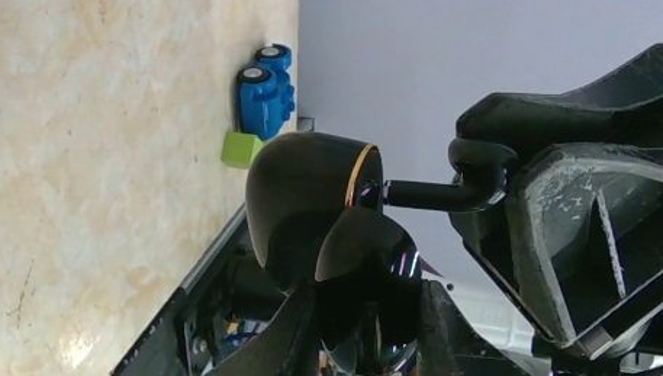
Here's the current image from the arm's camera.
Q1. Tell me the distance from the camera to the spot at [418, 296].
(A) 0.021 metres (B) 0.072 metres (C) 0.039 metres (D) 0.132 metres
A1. (D) 0.132 metres

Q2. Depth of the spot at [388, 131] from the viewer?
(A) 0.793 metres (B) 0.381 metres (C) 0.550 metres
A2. (A) 0.793 metres

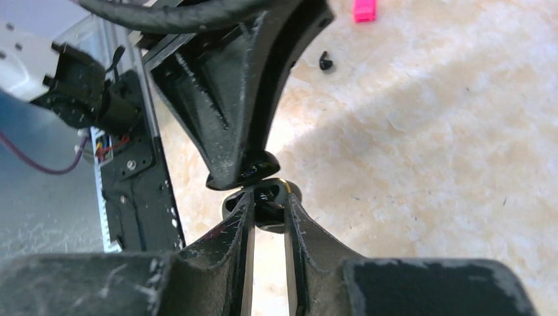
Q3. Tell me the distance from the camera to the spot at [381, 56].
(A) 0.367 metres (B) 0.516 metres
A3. (A) 0.367 metres

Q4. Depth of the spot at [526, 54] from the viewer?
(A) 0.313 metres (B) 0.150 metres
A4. (A) 0.313 metres

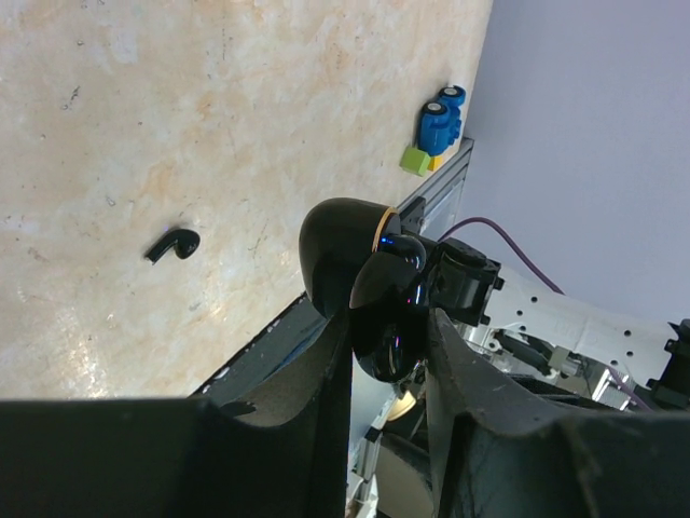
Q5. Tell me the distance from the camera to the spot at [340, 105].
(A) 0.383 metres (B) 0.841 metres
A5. (A) 0.383 metres

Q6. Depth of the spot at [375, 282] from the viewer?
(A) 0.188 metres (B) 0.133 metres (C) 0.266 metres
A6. (B) 0.133 metres

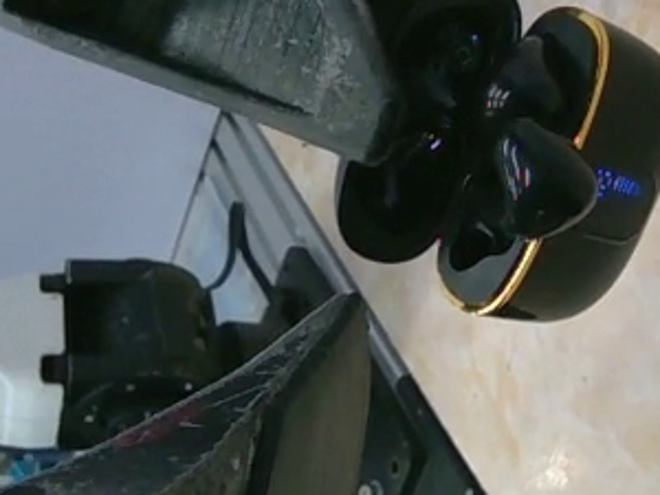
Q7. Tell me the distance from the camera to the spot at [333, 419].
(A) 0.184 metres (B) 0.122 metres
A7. (B) 0.122 metres

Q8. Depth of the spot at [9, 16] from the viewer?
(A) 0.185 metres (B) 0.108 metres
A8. (A) 0.185 metres

